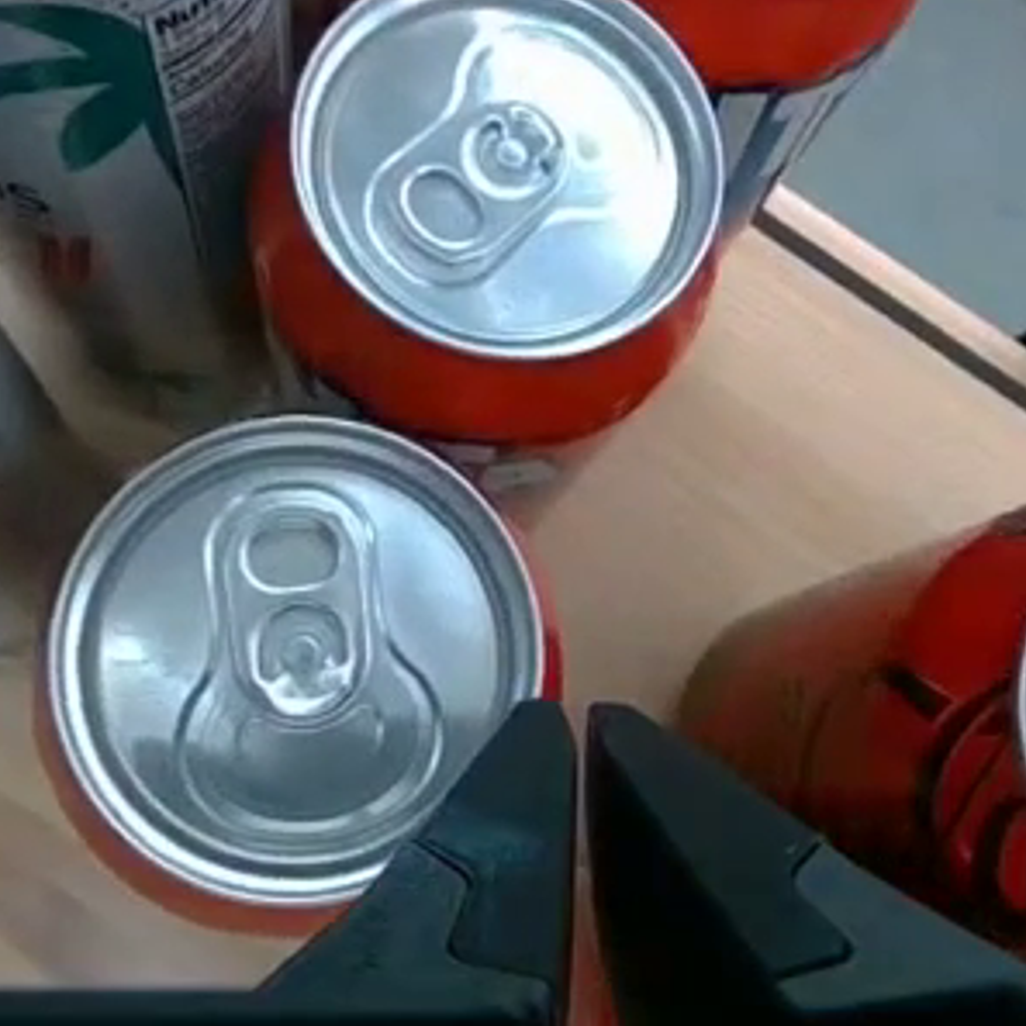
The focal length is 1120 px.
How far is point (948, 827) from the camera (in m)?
0.14
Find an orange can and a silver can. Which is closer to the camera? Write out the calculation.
Orange can: at (782, 22), depth ≈ 15.2 cm
Silver can: at (298, 633), depth ≈ 12.3 cm
Depths: 12.3 < 15.2
Closer to the camera: silver can
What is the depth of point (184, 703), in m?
0.12
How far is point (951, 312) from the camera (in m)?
0.32
